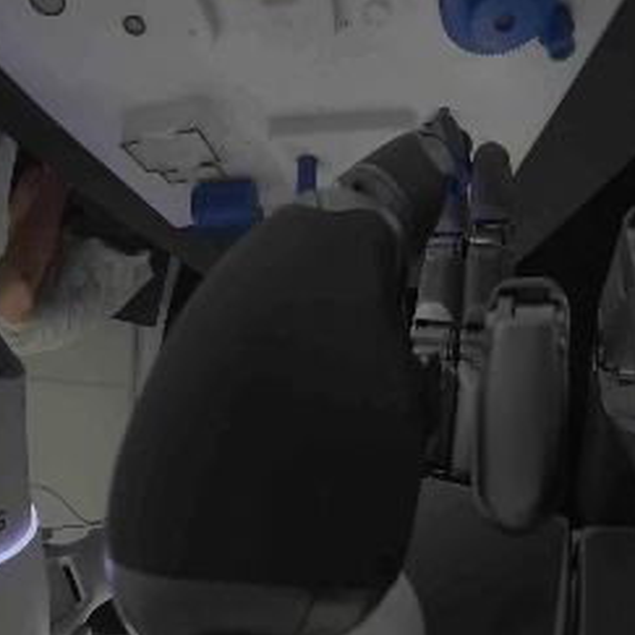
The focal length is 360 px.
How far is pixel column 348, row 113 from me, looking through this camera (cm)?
23.1 cm
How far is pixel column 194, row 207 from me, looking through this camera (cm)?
31.2 cm
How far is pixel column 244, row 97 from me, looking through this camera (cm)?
22.0 cm
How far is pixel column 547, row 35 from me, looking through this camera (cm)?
13.3 cm
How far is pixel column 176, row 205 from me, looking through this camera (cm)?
36.5 cm
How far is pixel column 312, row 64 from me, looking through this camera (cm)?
19.3 cm
